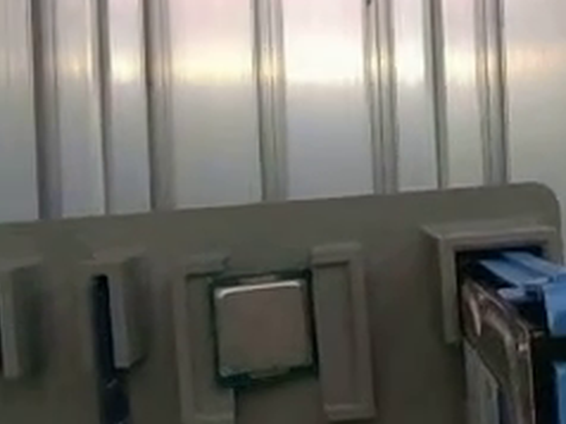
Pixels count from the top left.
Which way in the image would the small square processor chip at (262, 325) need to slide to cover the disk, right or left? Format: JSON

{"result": "right"}

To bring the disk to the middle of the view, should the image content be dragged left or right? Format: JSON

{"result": "left"}

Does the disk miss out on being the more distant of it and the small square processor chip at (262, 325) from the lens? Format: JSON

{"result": "yes"}

